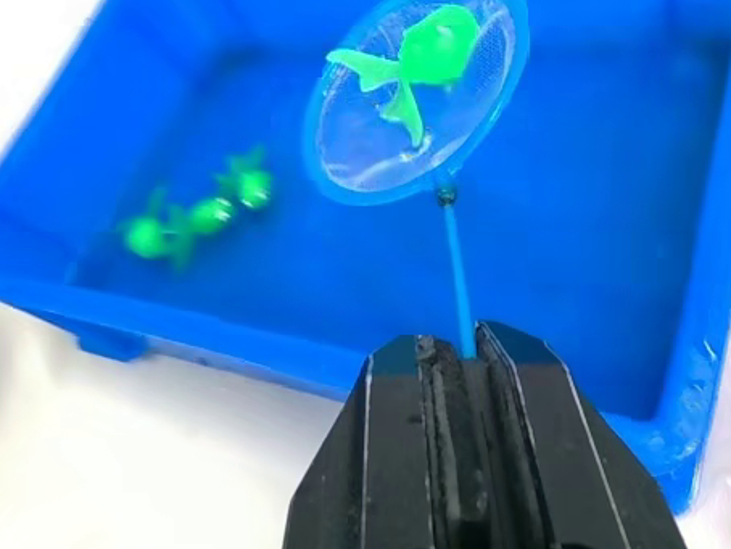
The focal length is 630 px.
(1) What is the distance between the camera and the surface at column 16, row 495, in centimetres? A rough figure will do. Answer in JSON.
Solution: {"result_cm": 33}
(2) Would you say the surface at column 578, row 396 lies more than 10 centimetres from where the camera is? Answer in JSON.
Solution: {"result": false}
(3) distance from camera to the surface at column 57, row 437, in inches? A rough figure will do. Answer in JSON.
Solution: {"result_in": 13}
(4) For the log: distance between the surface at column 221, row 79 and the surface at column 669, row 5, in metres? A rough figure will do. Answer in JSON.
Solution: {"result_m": 0.25}
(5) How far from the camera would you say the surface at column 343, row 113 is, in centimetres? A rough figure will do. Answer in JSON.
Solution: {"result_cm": 20}
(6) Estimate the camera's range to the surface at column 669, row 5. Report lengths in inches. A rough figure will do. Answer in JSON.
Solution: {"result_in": 9}
